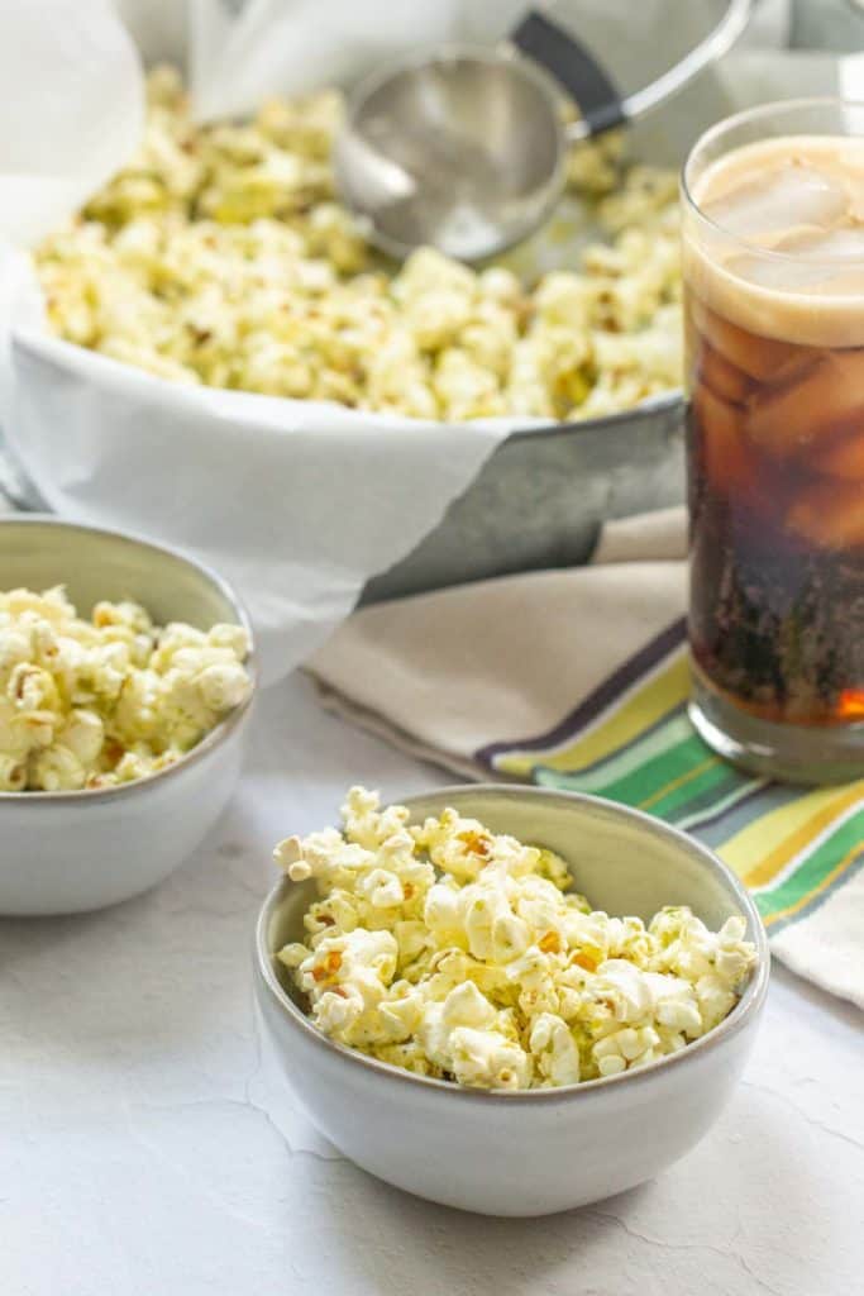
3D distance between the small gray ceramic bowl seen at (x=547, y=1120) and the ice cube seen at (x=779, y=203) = 271mm.
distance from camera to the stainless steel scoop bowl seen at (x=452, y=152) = 1097mm.
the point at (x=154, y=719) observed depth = 799mm.
